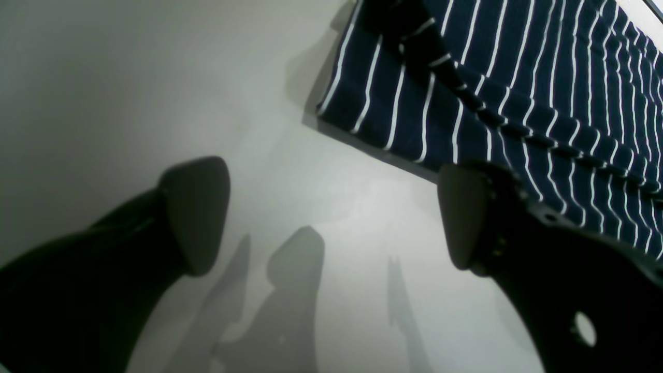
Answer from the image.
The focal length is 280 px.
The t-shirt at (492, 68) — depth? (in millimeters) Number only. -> 259
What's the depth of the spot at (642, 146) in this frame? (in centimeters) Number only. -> 31.7
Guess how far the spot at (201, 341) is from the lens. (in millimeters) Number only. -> 148
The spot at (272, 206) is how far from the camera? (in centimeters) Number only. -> 17.0
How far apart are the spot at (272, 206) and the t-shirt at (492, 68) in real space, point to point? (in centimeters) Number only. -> 23.8
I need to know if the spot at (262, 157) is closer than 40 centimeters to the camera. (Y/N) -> Y
